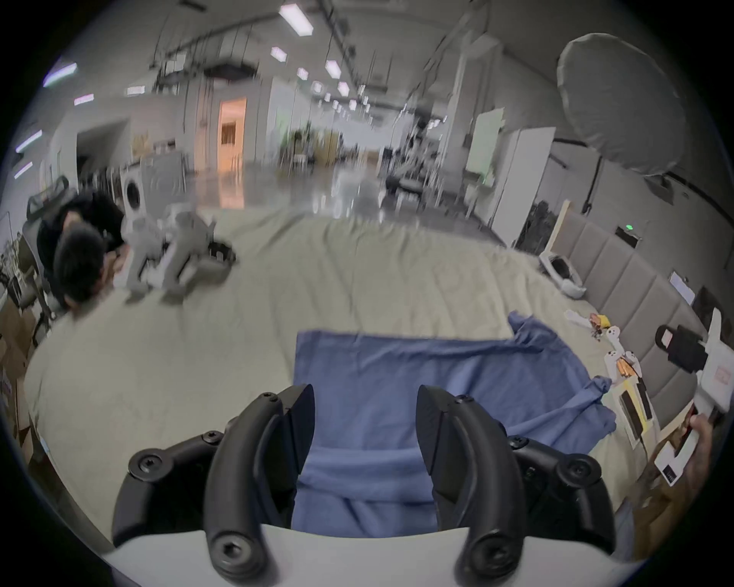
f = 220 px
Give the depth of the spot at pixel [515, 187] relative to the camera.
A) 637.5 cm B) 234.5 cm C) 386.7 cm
B)
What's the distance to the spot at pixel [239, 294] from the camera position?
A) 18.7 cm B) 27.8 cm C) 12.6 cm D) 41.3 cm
D)
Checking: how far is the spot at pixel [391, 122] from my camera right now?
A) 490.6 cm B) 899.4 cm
A)
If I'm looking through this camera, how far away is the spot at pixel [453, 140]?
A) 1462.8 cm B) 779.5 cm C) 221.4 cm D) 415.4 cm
D)
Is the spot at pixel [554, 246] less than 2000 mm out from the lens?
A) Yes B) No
A)
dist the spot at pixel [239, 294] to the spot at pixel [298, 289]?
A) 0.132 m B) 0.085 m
A)
